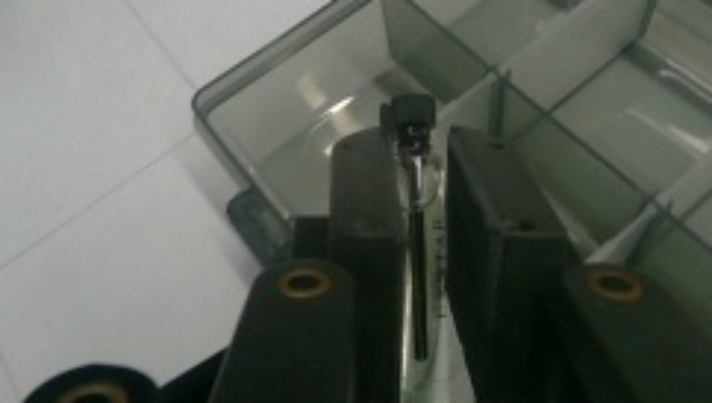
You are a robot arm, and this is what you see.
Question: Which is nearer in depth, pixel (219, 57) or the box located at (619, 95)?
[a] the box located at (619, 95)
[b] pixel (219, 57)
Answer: [a] the box located at (619, 95)

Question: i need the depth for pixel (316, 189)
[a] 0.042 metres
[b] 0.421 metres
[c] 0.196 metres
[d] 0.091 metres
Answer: [c] 0.196 metres

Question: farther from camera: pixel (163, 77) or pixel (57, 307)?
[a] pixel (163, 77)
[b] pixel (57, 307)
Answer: [a] pixel (163, 77)

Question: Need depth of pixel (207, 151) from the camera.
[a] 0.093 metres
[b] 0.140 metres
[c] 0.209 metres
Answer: [c] 0.209 metres

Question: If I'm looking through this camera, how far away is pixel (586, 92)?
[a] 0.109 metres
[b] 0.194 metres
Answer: [b] 0.194 metres

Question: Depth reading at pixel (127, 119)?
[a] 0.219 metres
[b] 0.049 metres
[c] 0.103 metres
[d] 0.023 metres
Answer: [a] 0.219 metres

